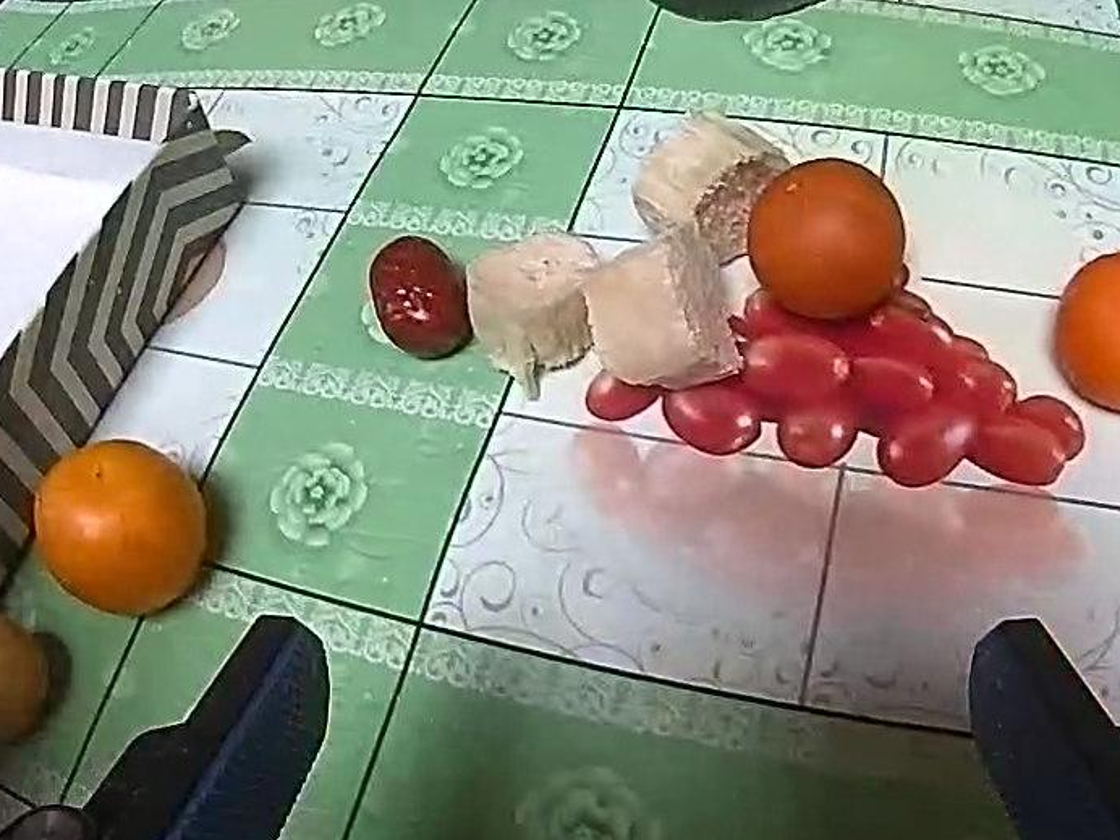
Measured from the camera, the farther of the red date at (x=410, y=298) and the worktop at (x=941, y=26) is the worktop.
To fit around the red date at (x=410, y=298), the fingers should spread 0.02 meters.
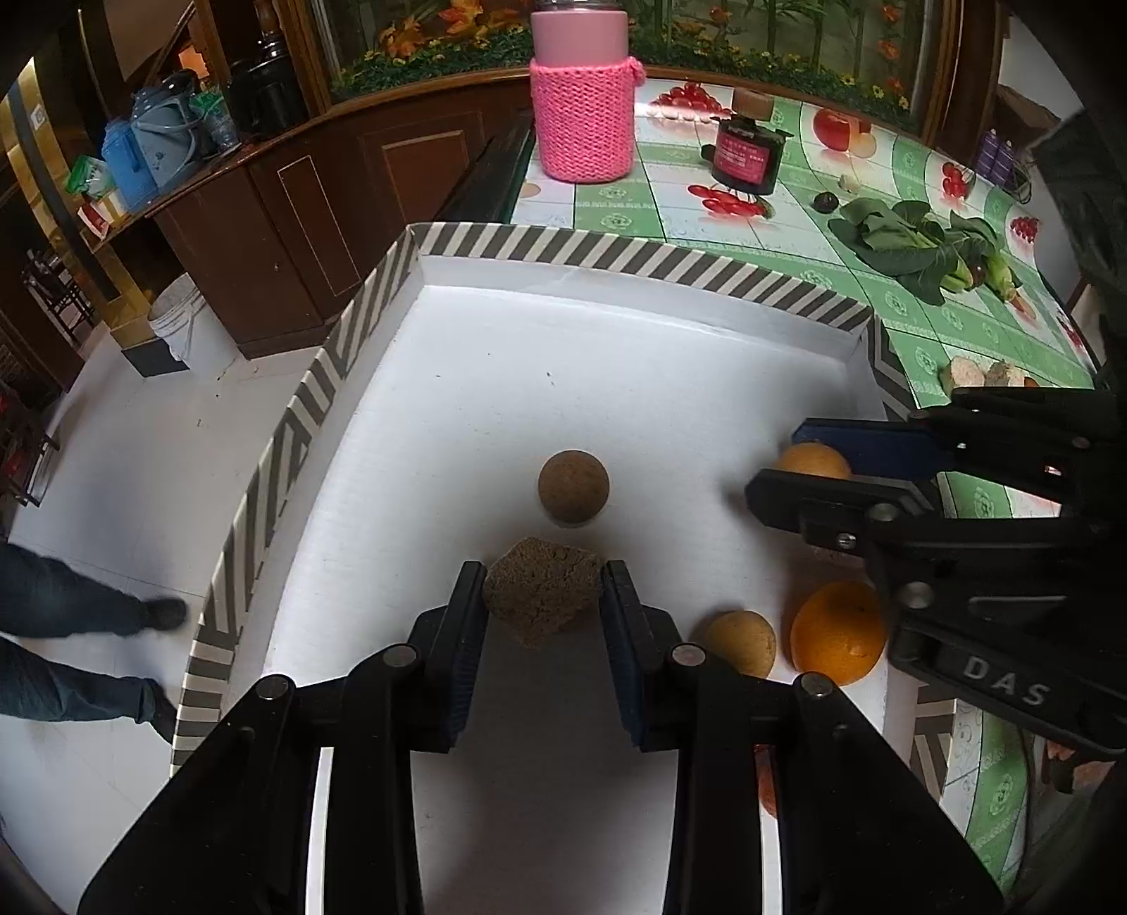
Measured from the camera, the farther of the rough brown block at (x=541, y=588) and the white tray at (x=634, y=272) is the white tray.
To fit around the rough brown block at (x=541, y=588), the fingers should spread 0.03 meters.
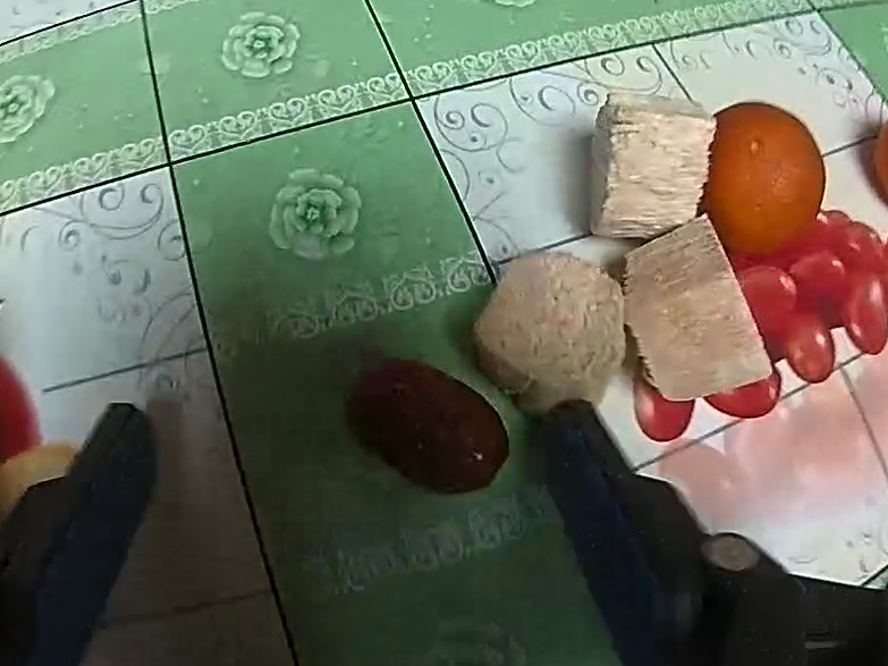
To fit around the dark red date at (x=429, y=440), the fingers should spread 0.02 meters.
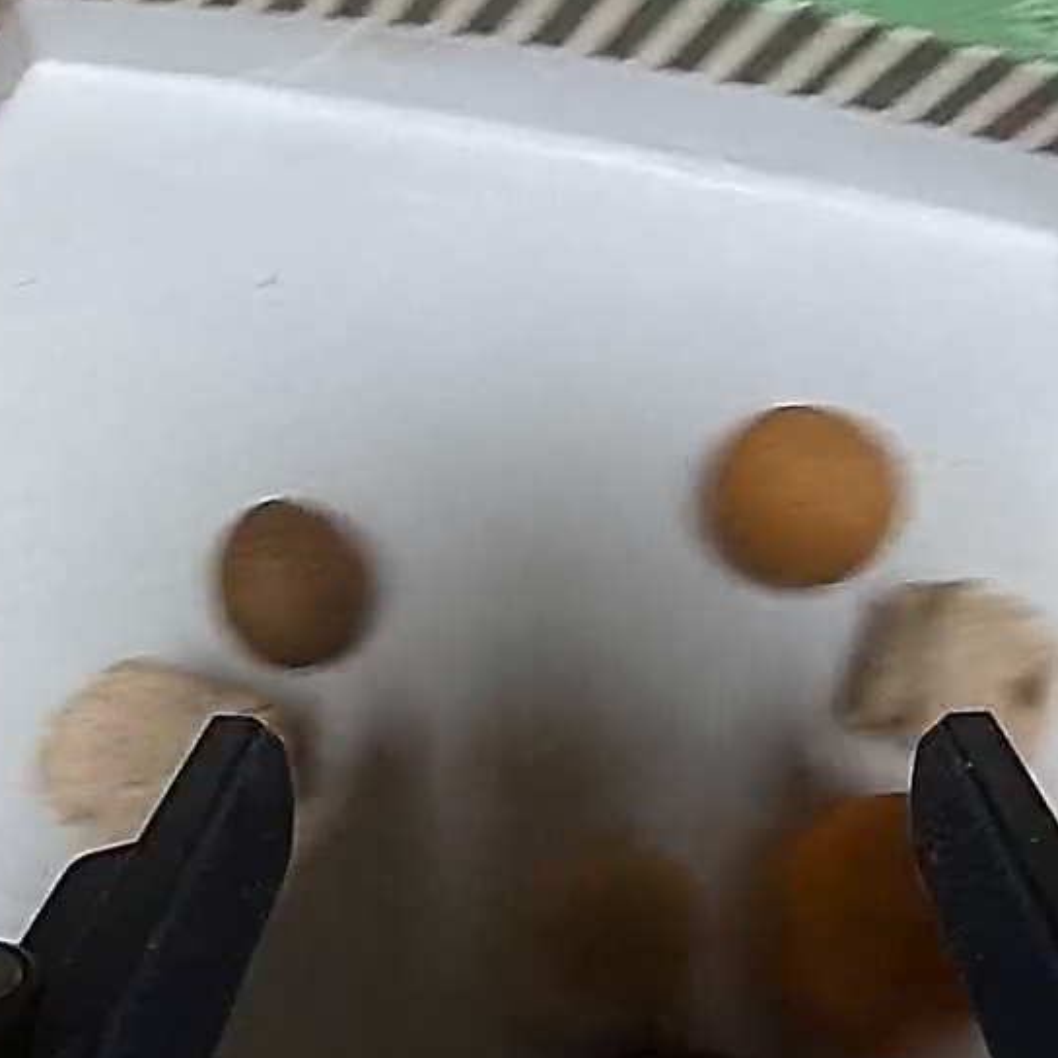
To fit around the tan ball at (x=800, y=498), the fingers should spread 0.03 meters.
